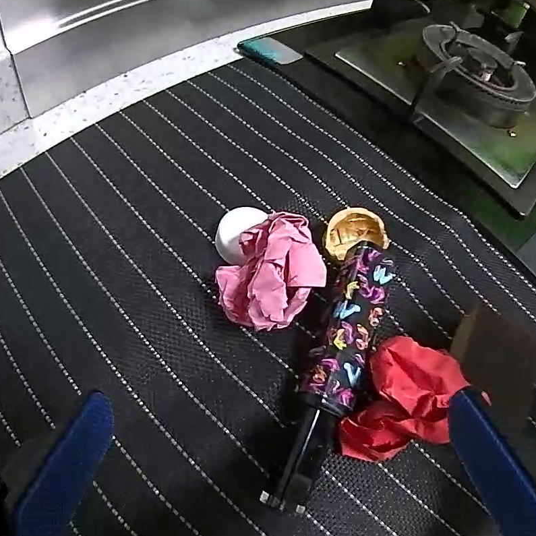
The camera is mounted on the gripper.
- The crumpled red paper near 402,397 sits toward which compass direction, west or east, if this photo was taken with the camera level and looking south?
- West
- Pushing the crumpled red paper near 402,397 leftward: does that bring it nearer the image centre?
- Yes
